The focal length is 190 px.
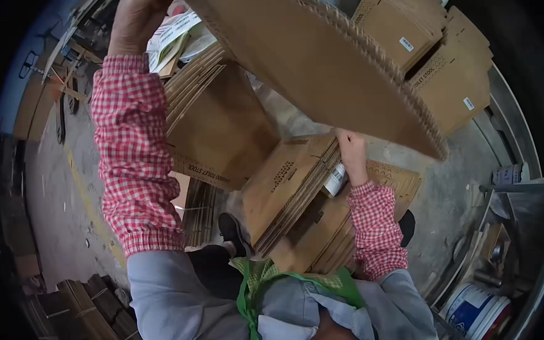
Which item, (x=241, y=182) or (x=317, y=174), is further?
(x=241, y=182)

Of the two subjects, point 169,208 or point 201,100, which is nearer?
point 169,208

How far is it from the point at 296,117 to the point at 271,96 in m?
0.159

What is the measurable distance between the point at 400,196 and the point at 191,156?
594mm

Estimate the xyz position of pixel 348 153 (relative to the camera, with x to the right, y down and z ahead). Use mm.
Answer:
(154, -35, 365)

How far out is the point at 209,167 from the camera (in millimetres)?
626

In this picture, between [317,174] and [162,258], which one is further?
[317,174]

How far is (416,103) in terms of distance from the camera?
0.091 m

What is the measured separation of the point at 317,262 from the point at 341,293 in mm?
199

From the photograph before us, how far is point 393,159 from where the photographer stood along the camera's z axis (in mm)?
817

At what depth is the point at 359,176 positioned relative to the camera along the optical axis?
14.28 inches

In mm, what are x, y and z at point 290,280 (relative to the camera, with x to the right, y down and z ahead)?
(29, 181, 273)

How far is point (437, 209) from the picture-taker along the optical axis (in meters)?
0.754

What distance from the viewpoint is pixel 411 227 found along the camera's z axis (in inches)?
15.97

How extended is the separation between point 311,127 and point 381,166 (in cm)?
41.4

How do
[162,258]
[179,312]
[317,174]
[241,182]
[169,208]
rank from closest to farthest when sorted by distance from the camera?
[179,312]
[162,258]
[169,208]
[317,174]
[241,182]

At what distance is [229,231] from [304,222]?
43.6 centimetres

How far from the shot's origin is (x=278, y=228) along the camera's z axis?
1.285 ft

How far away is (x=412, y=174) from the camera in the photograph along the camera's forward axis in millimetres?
426

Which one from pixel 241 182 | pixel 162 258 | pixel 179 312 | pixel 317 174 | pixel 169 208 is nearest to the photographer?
pixel 179 312

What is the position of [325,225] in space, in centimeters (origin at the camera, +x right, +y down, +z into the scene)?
(13.5, 13.9, 45.6)

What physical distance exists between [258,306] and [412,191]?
45.5 cm

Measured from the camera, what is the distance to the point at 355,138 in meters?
0.368
